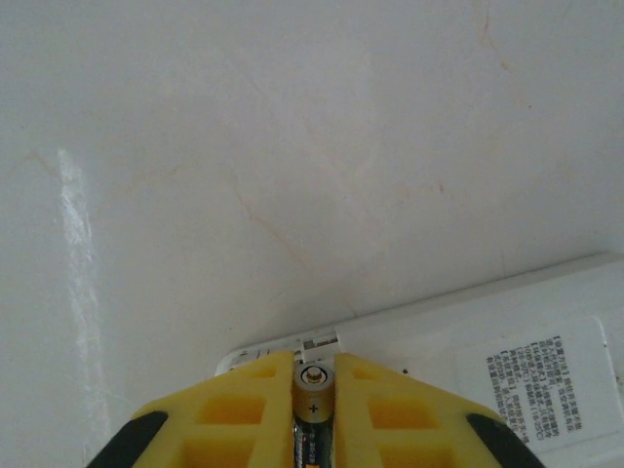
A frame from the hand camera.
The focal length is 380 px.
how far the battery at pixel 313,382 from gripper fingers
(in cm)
1.7 cm
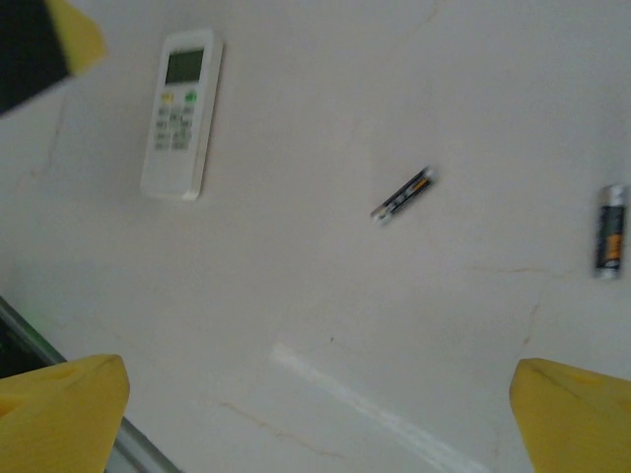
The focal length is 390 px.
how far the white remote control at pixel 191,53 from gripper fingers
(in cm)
28.5 cm
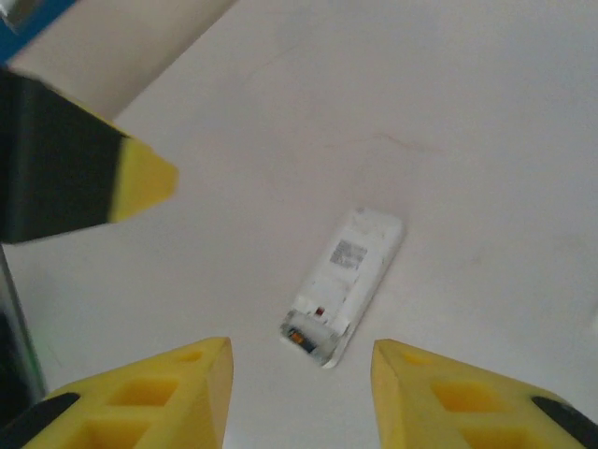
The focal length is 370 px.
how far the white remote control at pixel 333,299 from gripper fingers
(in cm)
18.8 cm
